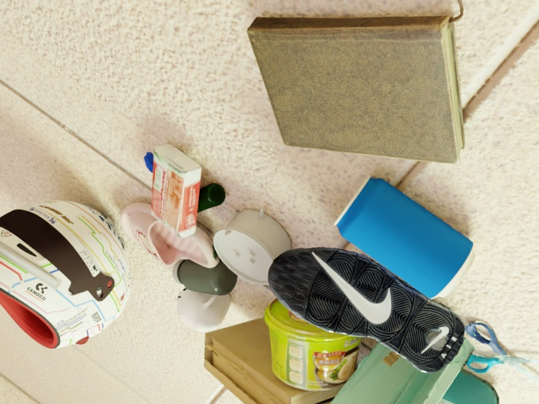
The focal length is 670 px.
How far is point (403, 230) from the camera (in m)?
0.71
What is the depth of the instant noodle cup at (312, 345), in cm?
94.2
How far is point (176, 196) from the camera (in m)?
0.93
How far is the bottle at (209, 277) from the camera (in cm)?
110.1
